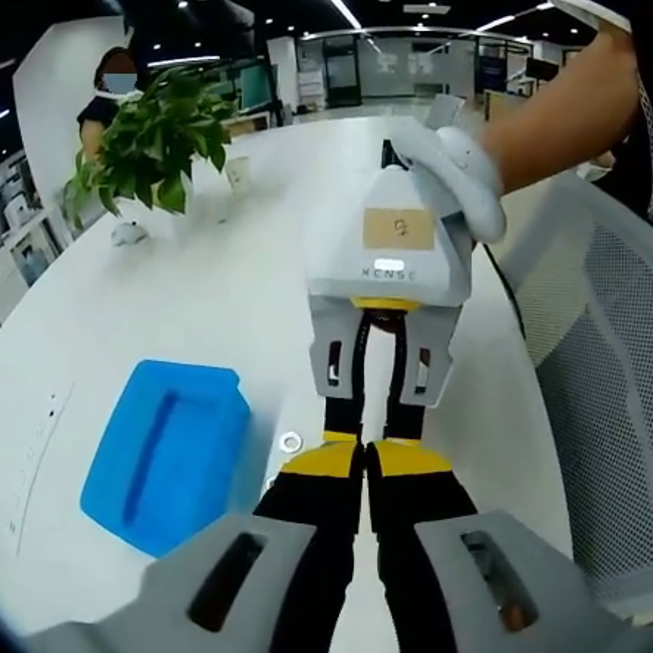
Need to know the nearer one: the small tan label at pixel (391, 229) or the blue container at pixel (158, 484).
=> the small tan label
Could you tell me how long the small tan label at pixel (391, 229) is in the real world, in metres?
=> 0.024 m
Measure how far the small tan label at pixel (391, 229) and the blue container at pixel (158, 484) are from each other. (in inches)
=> 11.3 in
